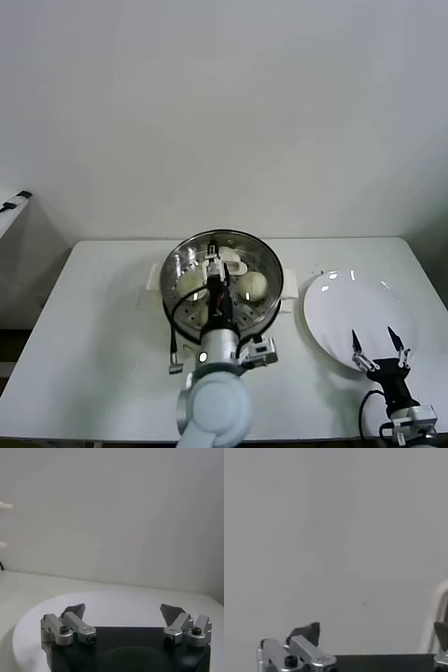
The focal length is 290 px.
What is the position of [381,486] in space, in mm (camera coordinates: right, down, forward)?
(84, -135, 527)

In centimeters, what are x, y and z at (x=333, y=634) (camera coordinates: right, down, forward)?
(-0.5, 14.6, 57.3)

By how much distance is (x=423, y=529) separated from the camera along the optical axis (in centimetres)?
52.9

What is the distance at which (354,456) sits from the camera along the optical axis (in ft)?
1.719

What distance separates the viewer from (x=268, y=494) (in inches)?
21.72

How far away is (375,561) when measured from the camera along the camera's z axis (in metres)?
0.546

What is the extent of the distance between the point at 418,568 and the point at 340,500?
0.196 m

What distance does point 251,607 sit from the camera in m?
0.585

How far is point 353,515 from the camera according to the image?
539 mm

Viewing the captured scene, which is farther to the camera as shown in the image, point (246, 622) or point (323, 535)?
point (246, 622)

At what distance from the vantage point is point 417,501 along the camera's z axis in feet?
1.718

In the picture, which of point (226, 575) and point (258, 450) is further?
point (226, 575)

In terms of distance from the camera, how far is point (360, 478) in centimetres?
52.9

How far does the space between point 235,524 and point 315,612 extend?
0.226 meters

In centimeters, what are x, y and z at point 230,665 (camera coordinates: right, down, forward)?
(-21.4, 21.6, 60.7)

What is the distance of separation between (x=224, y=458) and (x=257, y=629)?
1.089ft

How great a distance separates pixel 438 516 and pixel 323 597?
0.877 feet

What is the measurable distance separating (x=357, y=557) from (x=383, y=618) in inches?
5.16

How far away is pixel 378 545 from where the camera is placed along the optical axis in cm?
54.1

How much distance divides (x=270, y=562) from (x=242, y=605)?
0.103 meters
